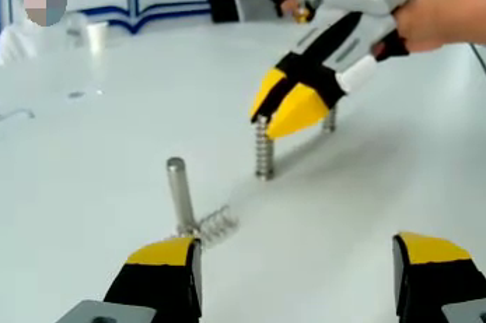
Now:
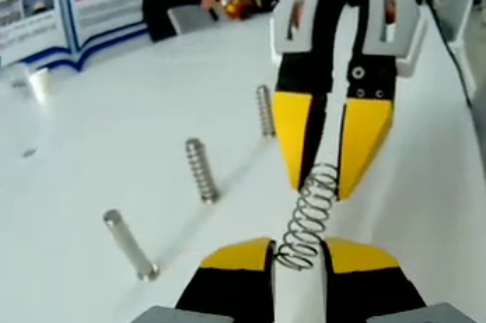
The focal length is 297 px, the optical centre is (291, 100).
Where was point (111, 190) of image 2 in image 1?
[159, 146]
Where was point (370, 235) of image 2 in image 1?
hidden
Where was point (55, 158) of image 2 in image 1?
[103, 105]
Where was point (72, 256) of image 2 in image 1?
[106, 199]
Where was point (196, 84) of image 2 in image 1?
[258, 69]
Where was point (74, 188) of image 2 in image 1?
[121, 136]
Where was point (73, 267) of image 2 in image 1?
[105, 210]
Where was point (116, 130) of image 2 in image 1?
[172, 94]
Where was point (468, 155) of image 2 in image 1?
out of view
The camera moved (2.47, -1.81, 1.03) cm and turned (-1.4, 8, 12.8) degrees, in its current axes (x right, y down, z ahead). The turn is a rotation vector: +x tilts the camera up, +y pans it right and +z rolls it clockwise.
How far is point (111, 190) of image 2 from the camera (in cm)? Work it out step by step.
Same point in image 1: (159, 146)
Lens distortion: too large to triangulate
Depth ~ 25.5 cm
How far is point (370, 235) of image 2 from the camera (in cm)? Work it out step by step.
Same point in image 1: hidden, so can't triangulate
Depth ~ 18.5 cm
